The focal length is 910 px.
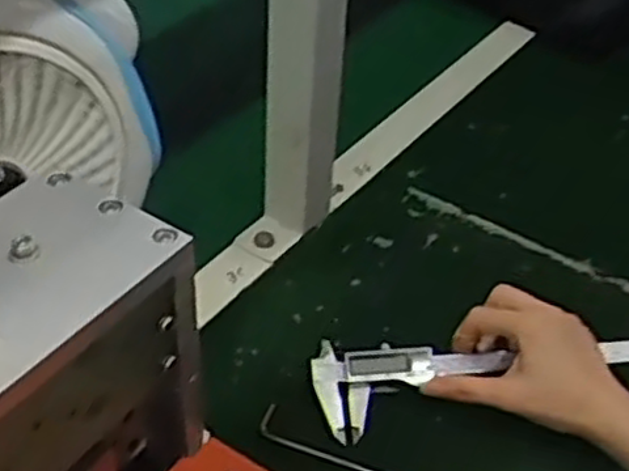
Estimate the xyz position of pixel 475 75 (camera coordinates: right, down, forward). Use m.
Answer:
(0.180, -0.180, 1.019)

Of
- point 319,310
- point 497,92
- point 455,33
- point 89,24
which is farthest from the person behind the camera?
point 455,33

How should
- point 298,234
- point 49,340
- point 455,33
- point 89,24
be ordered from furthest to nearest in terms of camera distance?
point 455,33 > point 298,234 > point 89,24 > point 49,340

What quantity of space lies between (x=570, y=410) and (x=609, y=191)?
320 mm

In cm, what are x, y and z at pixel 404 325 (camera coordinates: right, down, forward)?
(6.8, 6.8, 68.4)

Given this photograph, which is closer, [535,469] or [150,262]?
[150,262]

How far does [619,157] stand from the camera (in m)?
0.869

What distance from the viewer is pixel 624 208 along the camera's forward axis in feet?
2.763

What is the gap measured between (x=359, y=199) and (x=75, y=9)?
326 millimetres

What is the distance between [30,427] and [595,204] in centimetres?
63.9

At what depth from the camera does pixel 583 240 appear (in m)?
0.857

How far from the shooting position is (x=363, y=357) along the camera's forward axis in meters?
0.635

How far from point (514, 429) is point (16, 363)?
388 millimetres

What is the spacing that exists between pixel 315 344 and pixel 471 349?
11.2 centimetres

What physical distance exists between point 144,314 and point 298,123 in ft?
1.086

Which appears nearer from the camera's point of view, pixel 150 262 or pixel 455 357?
pixel 150 262

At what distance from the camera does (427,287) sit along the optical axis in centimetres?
71.1

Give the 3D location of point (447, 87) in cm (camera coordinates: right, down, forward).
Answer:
(14.6, -16.3, 99.7)

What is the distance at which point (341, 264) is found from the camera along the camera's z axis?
2.363ft

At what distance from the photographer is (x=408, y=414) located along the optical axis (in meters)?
0.612

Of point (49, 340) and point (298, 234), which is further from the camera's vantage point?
point (298, 234)

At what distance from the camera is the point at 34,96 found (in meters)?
0.536

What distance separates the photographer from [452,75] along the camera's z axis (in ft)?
3.308
